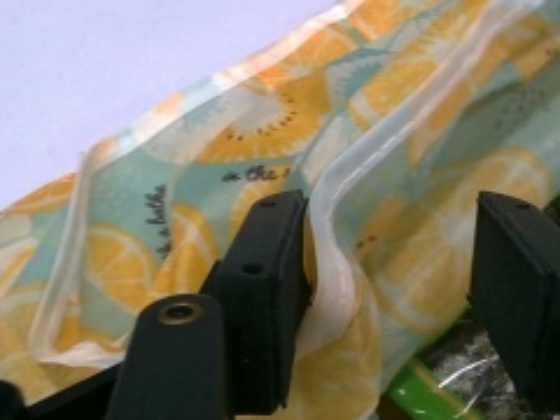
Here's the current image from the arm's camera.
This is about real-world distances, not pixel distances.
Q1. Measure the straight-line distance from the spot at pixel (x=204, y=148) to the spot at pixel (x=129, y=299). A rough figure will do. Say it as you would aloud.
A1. Two inches.

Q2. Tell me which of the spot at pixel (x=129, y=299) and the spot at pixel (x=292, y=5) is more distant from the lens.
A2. The spot at pixel (x=292, y=5).

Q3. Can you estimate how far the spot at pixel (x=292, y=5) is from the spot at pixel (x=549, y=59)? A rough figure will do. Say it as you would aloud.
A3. Five inches.

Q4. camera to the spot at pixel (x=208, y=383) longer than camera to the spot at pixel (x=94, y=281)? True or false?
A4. False.

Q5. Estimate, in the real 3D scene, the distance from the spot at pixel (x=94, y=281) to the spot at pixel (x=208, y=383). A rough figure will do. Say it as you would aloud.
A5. Three inches.

